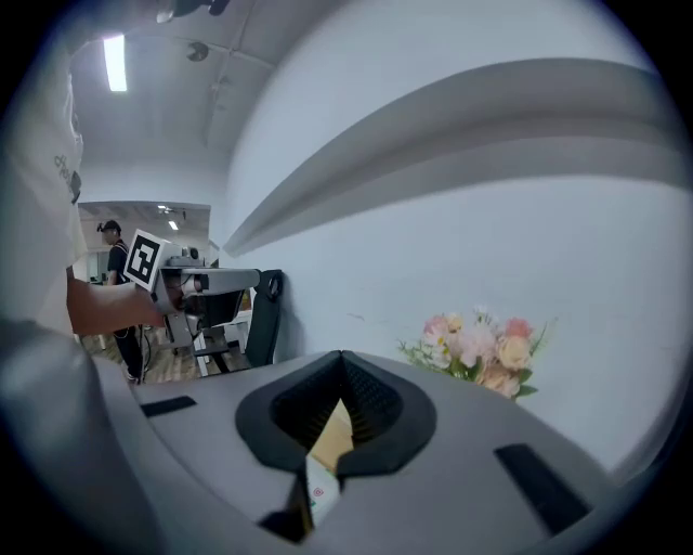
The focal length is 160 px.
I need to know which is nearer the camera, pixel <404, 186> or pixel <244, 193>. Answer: Looks like pixel <404, 186>.
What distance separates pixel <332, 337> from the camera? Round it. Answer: It's about 65 centimetres away.
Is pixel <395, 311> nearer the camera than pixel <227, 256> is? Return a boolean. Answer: True
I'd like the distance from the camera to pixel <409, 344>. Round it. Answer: Depth: 42 centimetres.
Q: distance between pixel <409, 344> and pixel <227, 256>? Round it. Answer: 261 centimetres
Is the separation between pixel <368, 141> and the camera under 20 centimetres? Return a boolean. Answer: False
